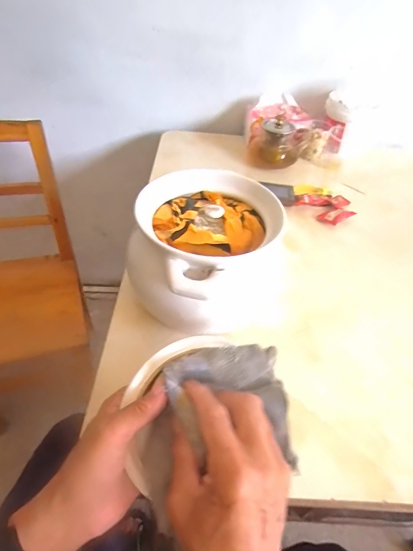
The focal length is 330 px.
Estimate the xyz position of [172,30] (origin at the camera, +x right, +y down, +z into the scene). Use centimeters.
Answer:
(-7.7, -56.0, 76.3)

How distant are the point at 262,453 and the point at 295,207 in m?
0.501

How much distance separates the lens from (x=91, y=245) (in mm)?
1209

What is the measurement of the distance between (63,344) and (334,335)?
58.6 cm

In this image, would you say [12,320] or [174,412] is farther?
[12,320]

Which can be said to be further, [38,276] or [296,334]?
[38,276]

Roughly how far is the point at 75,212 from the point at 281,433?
993 millimetres

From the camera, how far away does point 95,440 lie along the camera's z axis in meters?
0.265

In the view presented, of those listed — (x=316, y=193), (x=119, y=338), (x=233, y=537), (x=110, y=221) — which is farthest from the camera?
(x=110, y=221)

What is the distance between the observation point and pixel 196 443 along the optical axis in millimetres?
257

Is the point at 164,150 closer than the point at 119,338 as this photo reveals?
No

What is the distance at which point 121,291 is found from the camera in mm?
465

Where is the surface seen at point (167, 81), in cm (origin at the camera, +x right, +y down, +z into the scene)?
(-10.4, -51.4, 88.5)

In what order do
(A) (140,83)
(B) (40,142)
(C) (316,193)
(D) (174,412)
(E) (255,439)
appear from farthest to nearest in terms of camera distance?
(A) (140,83) → (B) (40,142) → (C) (316,193) → (D) (174,412) → (E) (255,439)

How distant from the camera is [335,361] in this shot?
0.442 metres

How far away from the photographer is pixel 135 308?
0.447 metres

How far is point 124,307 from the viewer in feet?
1.472

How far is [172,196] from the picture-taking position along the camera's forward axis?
444 mm

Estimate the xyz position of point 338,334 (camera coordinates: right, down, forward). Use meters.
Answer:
(0.185, 0.083, 0.466)

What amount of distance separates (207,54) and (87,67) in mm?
294

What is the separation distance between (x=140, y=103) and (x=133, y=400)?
2.907ft

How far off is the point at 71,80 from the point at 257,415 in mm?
926

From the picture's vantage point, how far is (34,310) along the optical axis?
80.9 centimetres
